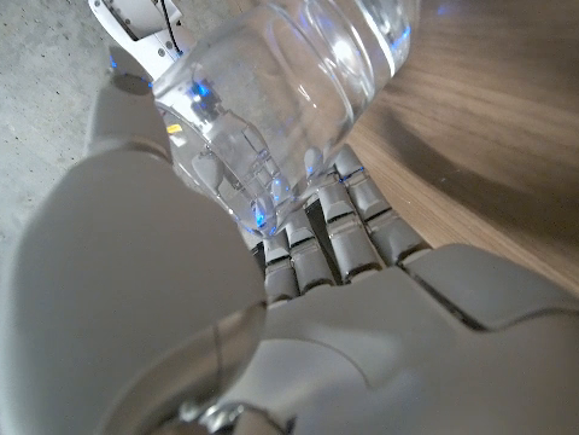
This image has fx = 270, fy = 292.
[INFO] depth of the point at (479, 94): 0.109 metres
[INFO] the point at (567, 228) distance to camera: 0.105 metres
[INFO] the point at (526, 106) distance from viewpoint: 0.094 metres
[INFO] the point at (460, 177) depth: 0.150 metres
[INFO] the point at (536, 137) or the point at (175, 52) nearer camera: the point at (536, 137)
